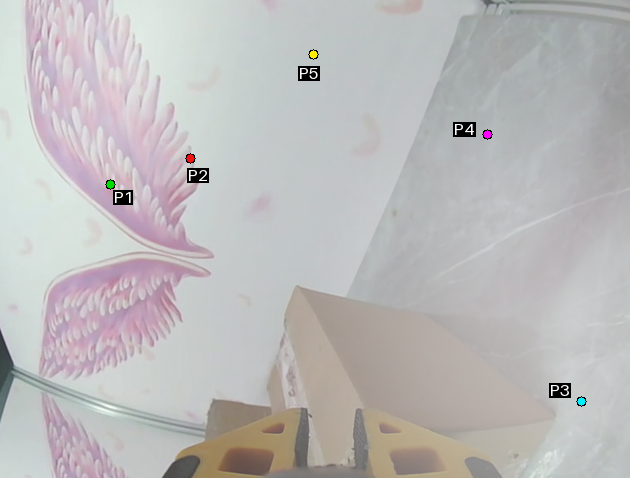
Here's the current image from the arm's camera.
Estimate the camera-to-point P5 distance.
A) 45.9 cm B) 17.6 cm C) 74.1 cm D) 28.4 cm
A

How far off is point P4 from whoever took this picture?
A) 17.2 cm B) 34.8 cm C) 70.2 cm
B

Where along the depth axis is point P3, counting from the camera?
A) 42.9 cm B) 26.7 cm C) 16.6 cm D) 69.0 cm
C

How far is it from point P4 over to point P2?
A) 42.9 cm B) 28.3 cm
A

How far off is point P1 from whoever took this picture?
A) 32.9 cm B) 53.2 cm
B

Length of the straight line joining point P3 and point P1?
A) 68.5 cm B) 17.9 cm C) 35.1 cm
A

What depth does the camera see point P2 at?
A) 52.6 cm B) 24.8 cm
A

